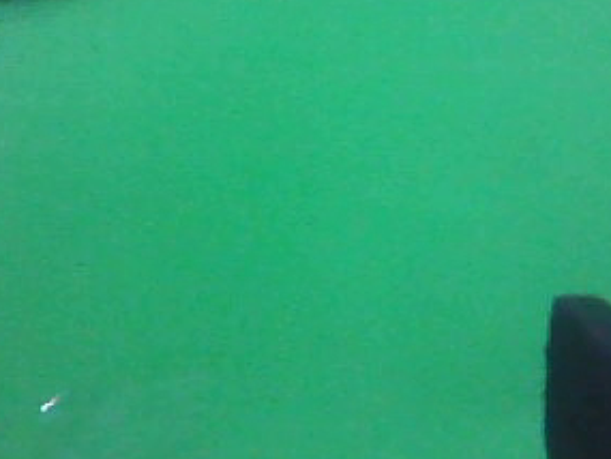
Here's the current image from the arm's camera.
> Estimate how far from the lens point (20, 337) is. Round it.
It's 0.41 m away.
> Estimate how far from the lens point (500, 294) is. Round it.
It's 0.42 m away.
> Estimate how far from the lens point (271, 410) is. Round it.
It's 0.39 m away.
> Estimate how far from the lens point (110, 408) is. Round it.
It's 0.39 m away.
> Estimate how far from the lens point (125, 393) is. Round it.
It's 0.40 m away.
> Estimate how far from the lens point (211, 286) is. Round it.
It's 0.42 m away.
